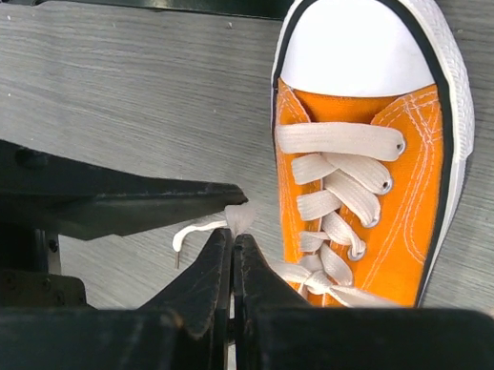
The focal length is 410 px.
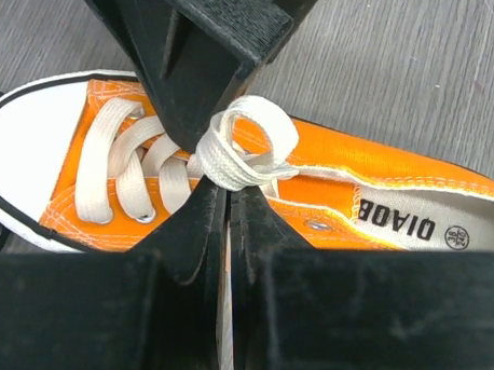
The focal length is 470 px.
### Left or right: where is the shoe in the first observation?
right

